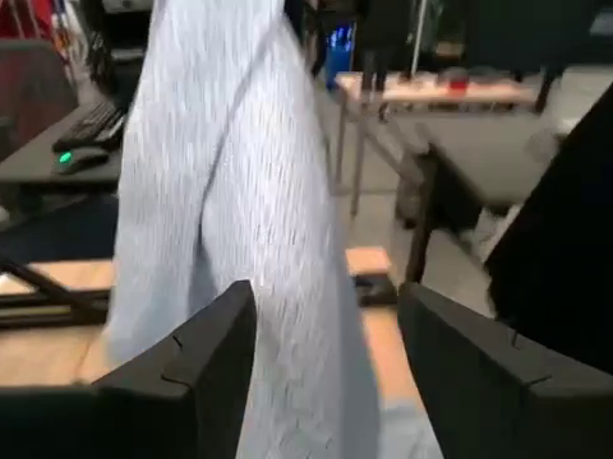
Question: How much left-right adjustment before the fingers are lined up with the black garment near (x=597, y=259)?
1: left 28cm
2: right 28cm
Answer: 2: right 28cm

Question: How much does the wrist need to advance for the fingertips to be even with the black garment near (x=597, y=259)?
1: 26cm
2: 51cm
3: 14cm
Answer: 1: 26cm

